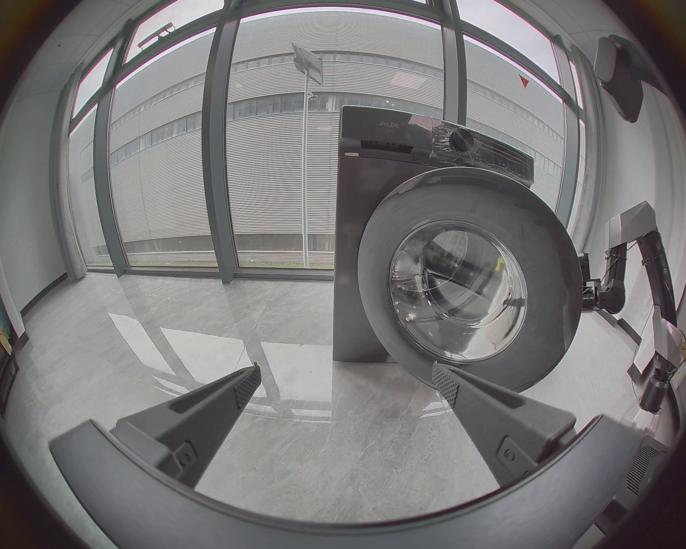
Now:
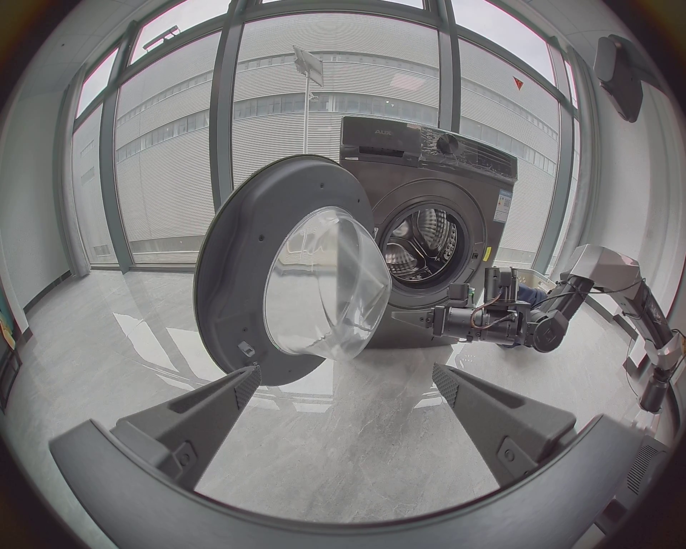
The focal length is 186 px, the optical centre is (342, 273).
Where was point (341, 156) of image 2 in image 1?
[340, 153]
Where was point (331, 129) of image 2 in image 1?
[330, 128]
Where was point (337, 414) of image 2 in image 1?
[336, 436]
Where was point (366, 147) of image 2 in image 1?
[369, 142]
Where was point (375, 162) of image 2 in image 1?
[380, 158]
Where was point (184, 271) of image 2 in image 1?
[178, 275]
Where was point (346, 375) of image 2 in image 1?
[345, 393]
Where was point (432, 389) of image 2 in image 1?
[437, 406]
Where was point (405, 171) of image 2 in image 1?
[414, 169]
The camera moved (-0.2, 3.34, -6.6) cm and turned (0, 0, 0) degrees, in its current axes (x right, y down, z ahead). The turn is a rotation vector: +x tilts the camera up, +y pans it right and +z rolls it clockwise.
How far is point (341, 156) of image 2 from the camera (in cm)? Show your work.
In image 1: (340, 153)
Lens distortion: too large to triangulate
Estimated depth ≈ 43.8 cm
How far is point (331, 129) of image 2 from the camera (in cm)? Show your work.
In image 1: (330, 128)
Lens distortion: too large to triangulate
Estimated depth ≈ 97.3 cm
